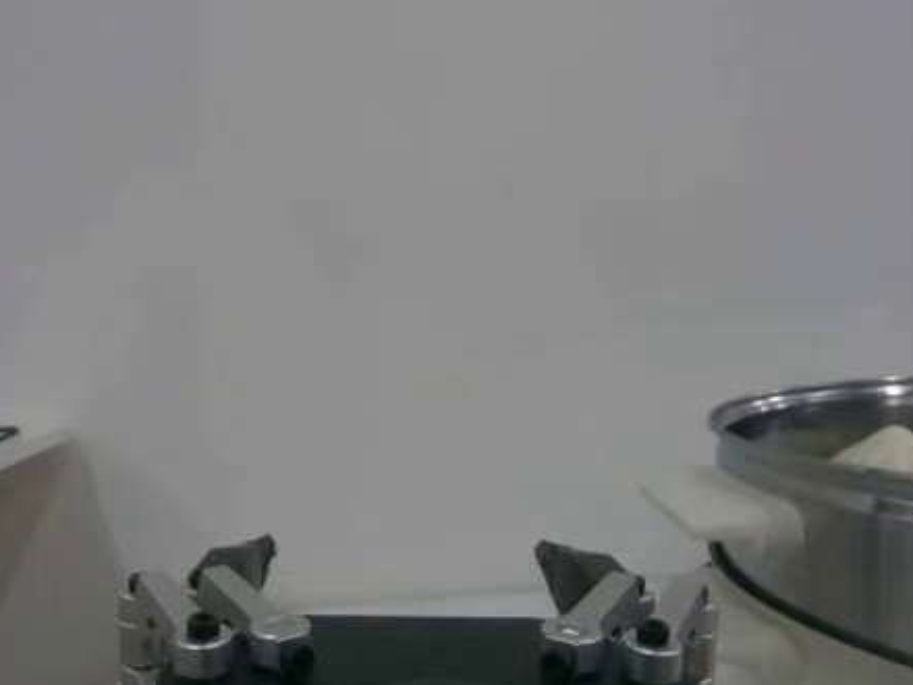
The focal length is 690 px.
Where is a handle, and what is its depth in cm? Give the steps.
Location: (708, 503)
Edges: (651, 477), (797, 547)
Span in pixels = sqrt((797 - 651)^2 + (547 - 477)^2) = 162 px
Actual span: about 7.9 cm
Distance from the camera = focal length * actual span / span in pixels = 690 * 7.9 / 162 = 33.6 cm
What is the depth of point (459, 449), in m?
0.68
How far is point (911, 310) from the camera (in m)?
0.64
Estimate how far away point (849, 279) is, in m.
0.64
